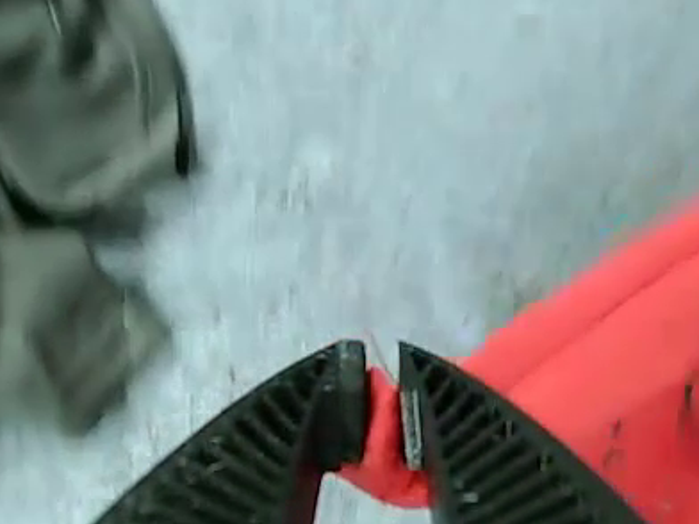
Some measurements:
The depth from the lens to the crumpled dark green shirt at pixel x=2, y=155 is 30.6 centimetres.
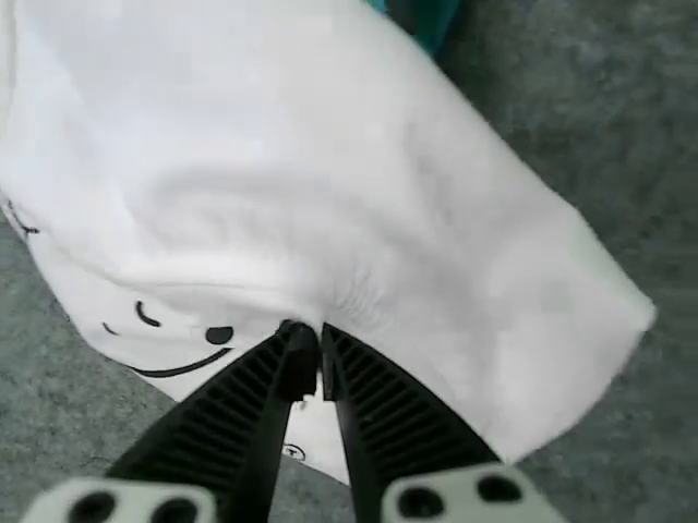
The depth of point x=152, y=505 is 7.1 centimetres.
